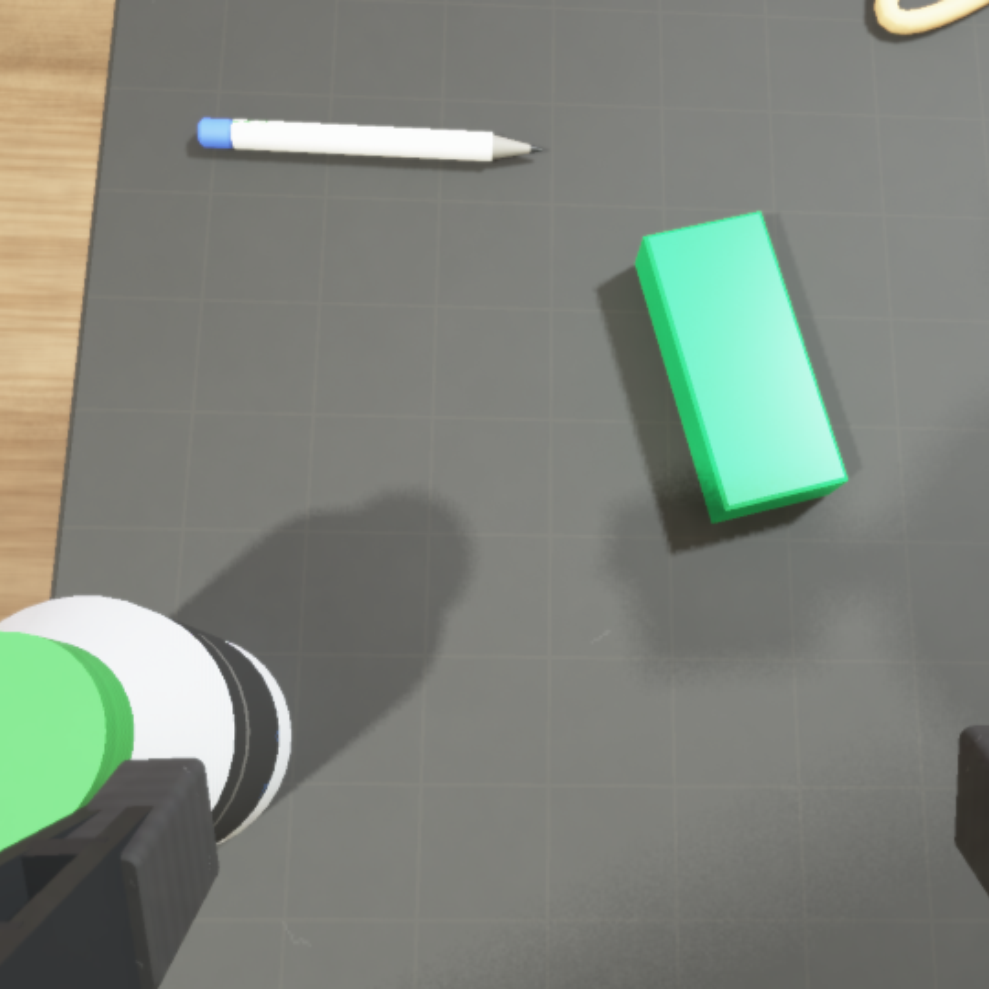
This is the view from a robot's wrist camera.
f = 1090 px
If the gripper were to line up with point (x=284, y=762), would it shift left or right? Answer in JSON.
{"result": "left"}
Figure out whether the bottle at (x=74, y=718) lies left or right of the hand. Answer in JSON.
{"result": "left"}
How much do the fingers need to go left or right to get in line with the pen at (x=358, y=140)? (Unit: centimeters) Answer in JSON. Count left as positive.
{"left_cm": 5.3}
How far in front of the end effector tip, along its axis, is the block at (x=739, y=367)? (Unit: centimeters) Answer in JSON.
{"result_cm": 14.7}
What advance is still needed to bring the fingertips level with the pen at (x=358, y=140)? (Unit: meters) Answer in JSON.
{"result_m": 0.178}
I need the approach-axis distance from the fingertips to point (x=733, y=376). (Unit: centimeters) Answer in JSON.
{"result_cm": 14.6}
